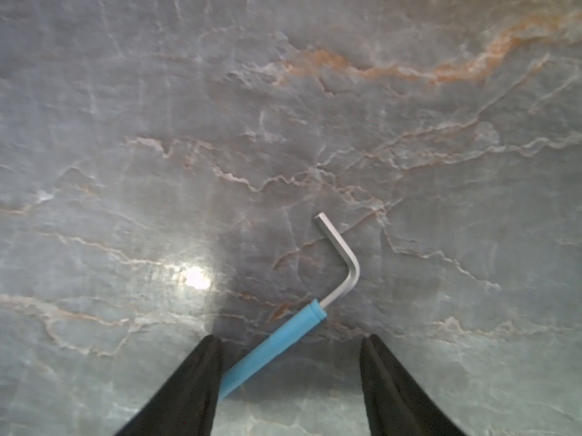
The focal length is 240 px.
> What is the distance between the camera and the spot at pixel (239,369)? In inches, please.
3.8 inches
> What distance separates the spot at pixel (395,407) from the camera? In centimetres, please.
6.8 centimetres
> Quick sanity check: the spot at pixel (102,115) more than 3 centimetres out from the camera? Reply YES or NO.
YES
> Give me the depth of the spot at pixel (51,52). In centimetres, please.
7.9 centimetres
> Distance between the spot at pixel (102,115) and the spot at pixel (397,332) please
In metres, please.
0.133 metres
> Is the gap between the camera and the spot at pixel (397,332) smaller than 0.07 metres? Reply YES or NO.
NO
